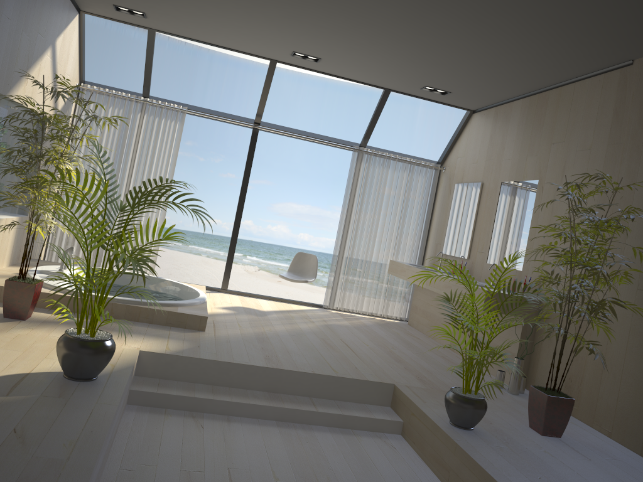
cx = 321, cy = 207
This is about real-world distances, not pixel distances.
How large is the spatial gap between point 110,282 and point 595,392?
462cm

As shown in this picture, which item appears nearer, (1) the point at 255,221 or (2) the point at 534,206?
(2) the point at 534,206

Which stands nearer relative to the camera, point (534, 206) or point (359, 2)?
point (359, 2)

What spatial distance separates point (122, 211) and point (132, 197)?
8.6 inches

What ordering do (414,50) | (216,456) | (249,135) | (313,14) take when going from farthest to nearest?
(249,135) → (414,50) → (313,14) → (216,456)

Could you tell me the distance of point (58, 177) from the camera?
13.3 ft

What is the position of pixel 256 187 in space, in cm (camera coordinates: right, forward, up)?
(-200, 1709, 61)

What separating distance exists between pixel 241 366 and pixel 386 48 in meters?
3.08

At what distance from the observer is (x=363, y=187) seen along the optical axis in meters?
7.08

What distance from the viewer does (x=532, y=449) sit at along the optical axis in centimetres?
325

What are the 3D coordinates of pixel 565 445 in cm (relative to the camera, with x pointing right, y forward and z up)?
(151, 344, -147)

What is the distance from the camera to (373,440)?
3.63 meters

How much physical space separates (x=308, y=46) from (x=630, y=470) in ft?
14.1

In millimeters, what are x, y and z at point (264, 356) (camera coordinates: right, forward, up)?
(-432, 4184, -1118)

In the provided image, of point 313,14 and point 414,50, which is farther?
point 414,50

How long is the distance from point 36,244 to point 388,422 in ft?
13.8

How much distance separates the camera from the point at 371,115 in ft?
57.0

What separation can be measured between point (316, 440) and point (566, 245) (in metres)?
2.63

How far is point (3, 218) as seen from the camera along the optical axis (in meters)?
4.73

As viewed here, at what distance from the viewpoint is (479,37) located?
4.43m

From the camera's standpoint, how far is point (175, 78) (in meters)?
16.3

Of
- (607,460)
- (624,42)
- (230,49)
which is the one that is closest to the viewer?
(607,460)

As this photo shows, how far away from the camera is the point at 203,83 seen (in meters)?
16.6
